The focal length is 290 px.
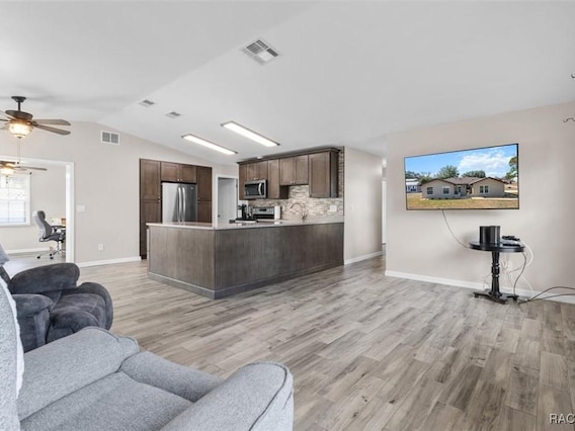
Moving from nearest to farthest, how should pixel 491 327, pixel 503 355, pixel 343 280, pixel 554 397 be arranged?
pixel 554 397, pixel 503 355, pixel 491 327, pixel 343 280

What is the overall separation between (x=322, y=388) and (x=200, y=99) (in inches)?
164

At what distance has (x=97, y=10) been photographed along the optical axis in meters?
2.59

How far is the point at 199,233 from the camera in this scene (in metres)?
3.95

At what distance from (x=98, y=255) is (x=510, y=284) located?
7.28 m

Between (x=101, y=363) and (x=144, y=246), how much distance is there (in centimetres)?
629

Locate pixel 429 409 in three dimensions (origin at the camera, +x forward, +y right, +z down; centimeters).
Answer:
(164, 81, 111)

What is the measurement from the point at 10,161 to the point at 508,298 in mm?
8123

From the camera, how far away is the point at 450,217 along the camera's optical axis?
4247mm

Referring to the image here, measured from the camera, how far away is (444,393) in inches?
69.9

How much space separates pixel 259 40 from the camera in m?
2.98

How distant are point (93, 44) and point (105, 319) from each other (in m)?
2.68

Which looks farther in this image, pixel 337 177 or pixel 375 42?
pixel 337 177

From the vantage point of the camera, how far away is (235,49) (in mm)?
3172

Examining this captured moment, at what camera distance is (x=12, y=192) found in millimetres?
8067

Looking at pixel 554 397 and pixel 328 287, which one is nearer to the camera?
pixel 554 397

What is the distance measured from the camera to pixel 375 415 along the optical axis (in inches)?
63.1

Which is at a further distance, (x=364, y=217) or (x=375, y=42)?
(x=364, y=217)

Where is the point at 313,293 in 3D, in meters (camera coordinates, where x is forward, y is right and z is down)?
(3.97, 0.36, 1.07)

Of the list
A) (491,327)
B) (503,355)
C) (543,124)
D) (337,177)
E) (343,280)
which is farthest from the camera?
(337,177)

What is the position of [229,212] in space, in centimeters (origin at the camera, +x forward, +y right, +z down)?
(883, -172, -7)

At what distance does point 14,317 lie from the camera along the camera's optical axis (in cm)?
62

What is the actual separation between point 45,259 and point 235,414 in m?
8.25
